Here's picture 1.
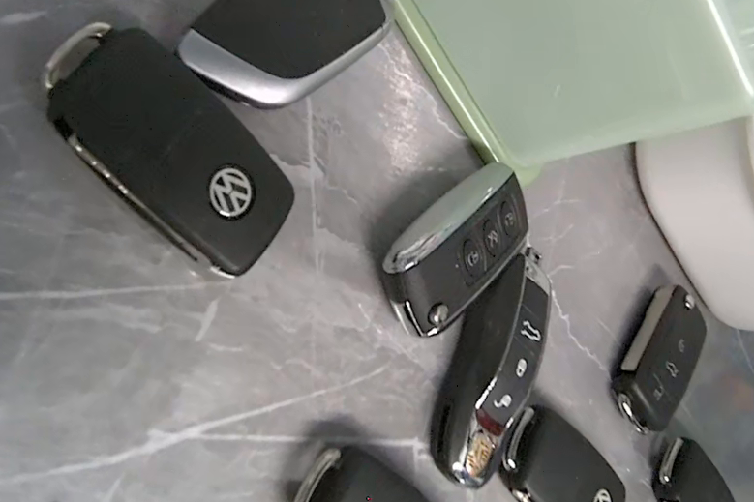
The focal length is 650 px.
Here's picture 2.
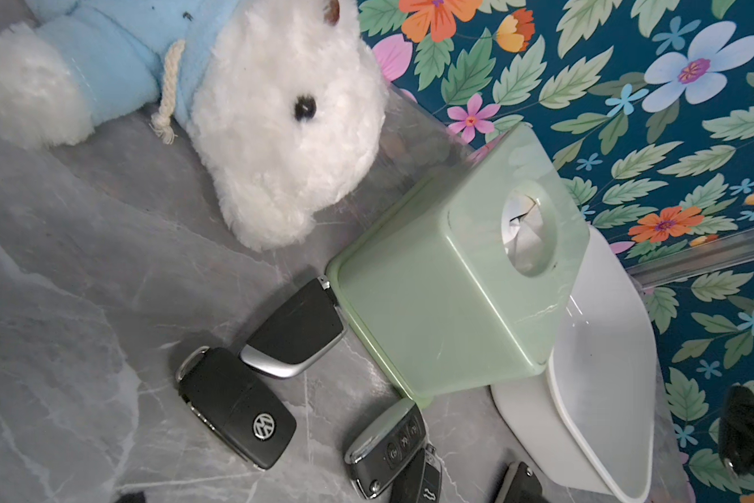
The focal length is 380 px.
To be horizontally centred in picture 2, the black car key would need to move right.
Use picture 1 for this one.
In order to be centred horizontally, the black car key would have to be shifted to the right.
